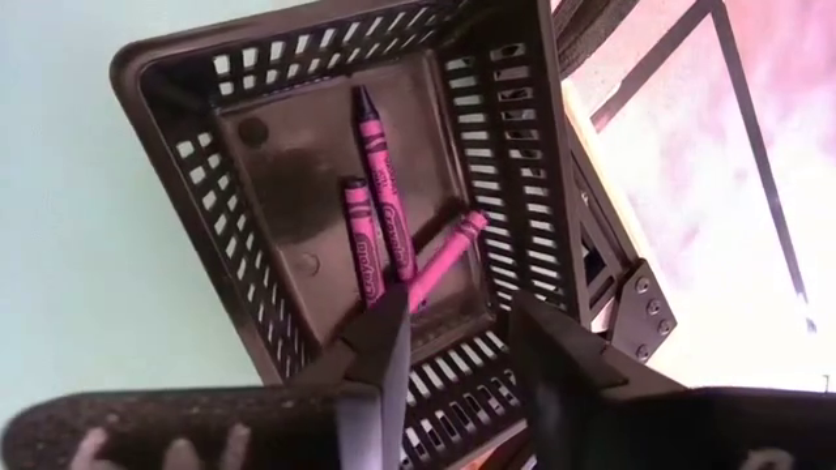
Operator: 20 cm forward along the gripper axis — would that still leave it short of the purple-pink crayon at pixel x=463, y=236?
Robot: No
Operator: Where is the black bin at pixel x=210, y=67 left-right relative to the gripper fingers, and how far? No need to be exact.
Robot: 6 cm left
